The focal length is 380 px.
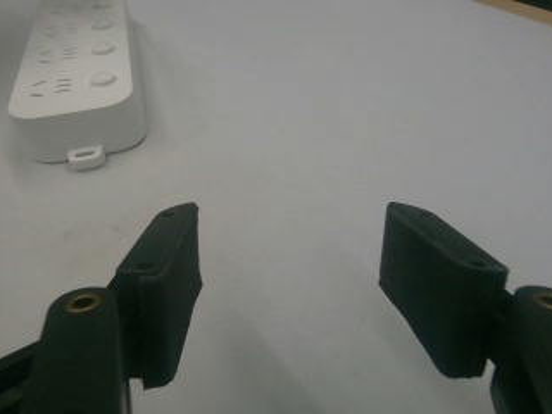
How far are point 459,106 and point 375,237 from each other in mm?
144

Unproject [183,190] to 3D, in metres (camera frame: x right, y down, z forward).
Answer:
(-0.050, -0.009, 0.199)

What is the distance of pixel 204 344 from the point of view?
5.64 inches

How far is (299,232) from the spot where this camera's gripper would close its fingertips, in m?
0.072

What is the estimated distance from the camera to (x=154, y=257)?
0.071m

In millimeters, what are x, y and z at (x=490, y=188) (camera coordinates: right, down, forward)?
(116, -10, 212)

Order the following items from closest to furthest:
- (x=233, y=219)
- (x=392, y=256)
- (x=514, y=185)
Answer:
1. (x=392, y=256)
2. (x=233, y=219)
3. (x=514, y=185)

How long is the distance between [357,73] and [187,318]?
26.0cm

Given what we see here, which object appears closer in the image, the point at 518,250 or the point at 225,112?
the point at 518,250

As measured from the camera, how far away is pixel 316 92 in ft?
0.896

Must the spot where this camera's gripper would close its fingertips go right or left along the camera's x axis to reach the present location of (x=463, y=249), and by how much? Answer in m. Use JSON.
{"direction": "right", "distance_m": 0.038}

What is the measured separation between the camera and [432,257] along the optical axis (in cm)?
8.3

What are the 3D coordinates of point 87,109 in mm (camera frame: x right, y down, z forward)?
(-101, -52, 194)

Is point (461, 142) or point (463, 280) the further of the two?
point (461, 142)

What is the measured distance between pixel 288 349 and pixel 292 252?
0.149 feet

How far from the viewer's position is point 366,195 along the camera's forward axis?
203 millimetres

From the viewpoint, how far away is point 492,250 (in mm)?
182

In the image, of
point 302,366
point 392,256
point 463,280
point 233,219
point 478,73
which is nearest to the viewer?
point 463,280

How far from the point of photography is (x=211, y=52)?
0.310 m

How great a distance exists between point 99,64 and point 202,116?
7.1cm

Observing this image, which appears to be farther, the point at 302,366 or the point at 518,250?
the point at 518,250

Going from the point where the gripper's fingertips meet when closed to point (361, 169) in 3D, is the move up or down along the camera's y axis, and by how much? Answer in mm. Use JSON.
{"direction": "up", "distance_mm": 27}

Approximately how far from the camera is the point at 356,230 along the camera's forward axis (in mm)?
186

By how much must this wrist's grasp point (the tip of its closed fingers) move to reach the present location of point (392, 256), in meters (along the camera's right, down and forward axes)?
(0.029, 0.006, -0.013)

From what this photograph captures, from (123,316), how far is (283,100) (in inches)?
8.73

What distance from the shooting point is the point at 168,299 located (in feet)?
0.223

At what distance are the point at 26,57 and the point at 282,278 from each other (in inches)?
8.67
